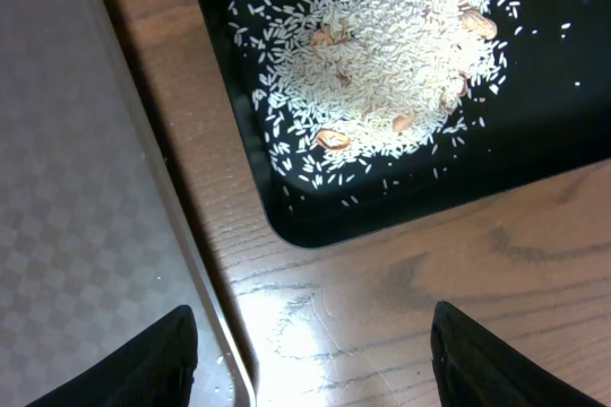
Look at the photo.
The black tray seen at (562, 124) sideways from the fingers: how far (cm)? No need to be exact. 16 centimetres to the right.
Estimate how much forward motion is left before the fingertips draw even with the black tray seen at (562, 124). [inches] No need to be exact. 6 inches.
